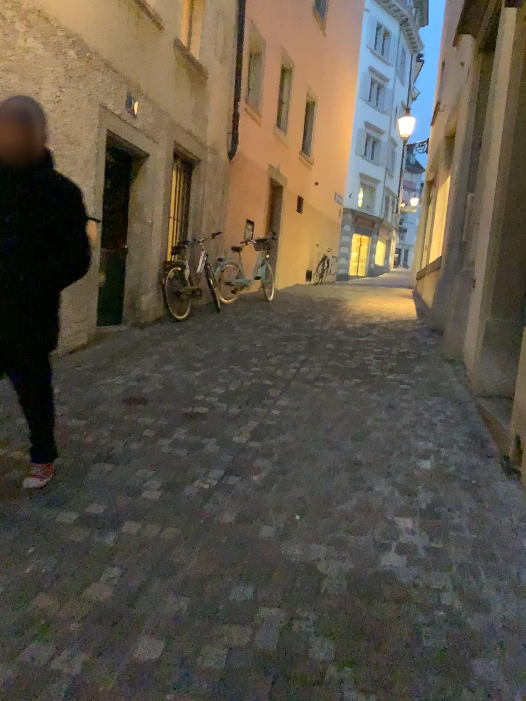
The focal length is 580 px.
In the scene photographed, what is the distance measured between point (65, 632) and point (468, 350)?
12.0 feet

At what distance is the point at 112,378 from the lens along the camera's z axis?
4.47 m

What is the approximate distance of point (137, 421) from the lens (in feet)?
11.7

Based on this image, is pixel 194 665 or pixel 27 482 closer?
pixel 194 665

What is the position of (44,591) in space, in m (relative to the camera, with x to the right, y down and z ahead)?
(-0.73, 0.83, 1.94)

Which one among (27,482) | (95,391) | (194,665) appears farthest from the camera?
(95,391)

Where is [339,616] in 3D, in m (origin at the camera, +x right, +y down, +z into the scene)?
(0.25, 0.87, 1.86)

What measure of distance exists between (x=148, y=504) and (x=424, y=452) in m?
1.57

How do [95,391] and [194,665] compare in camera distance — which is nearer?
[194,665]

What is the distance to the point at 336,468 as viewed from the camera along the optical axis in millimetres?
3012

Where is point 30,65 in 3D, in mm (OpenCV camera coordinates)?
(-1680, -2009, 4227)

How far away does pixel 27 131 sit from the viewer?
233 cm

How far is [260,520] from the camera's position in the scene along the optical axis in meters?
2.48

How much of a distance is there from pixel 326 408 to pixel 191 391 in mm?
984

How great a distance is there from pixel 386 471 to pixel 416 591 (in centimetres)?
102

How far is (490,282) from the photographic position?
13.9 ft

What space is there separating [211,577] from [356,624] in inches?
21.0

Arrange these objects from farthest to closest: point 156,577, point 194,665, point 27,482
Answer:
point 27,482 > point 156,577 > point 194,665

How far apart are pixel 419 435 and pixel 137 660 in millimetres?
2303

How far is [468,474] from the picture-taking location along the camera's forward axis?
2969 millimetres

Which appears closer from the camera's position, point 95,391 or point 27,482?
point 27,482

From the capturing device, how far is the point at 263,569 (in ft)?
6.93

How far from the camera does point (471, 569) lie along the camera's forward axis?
2127mm
